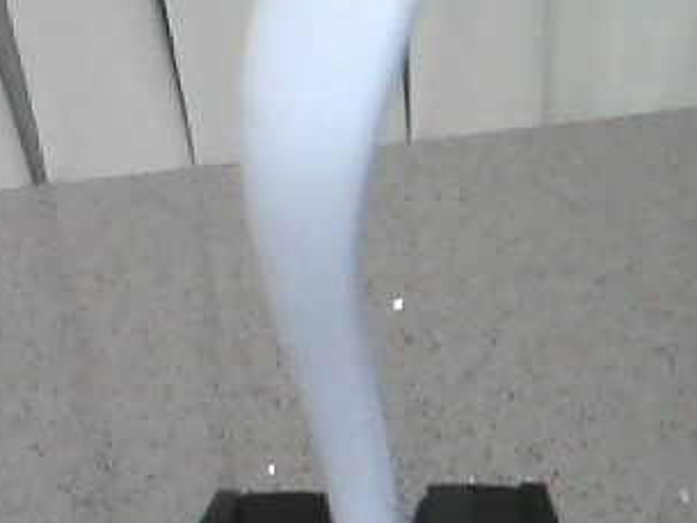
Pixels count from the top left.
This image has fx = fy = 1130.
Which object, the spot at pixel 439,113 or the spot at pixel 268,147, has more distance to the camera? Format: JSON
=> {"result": "spot at pixel 439,113"}
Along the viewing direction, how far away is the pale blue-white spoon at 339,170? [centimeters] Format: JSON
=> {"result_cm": 8.6}
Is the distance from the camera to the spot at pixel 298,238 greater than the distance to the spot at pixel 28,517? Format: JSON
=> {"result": false}
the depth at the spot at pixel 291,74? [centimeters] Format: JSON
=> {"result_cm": 8.7}
